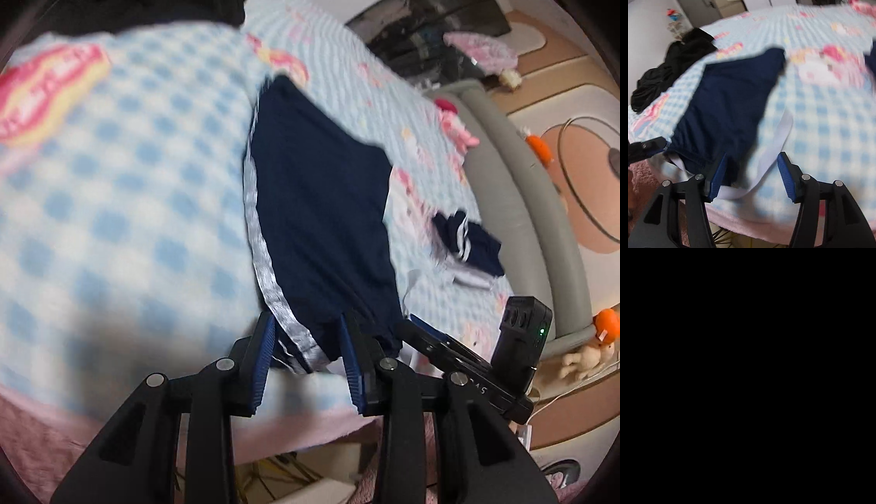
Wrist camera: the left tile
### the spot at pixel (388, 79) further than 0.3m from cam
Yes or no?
yes

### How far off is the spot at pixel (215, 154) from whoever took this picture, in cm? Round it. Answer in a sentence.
Looking through the camera, the spot at pixel (215, 154) is about 14cm away.

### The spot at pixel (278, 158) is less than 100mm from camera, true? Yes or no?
no

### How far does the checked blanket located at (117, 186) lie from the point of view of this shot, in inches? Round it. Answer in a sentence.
The z-distance from the camera to the checked blanket located at (117, 186) is 3in.

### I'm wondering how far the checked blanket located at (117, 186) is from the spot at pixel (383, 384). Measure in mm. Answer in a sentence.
The 3D distance between the spot at pixel (383, 384) and the checked blanket located at (117, 186) comes to 142mm.

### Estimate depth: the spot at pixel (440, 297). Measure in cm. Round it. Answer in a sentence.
The camera sees the spot at pixel (440, 297) at a depth of 34cm.

